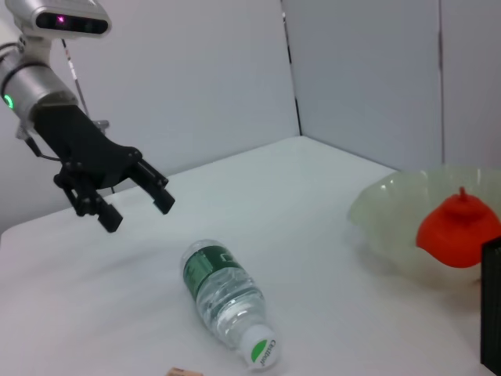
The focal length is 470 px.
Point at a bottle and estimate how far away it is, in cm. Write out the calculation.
Location: (228, 298)
Opposite edges: (205, 323), (257, 287)
Apparent span = sqrt((257 - 205)^2 + (323 - 287)^2) = 63 px
Real span ≈ 5.9 cm
Depth = focal length * real span / apparent span = 470 * 5.9 / 63 = 44.0 cm
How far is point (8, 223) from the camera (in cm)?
83.8
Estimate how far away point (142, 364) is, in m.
0.450
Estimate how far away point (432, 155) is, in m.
0.669
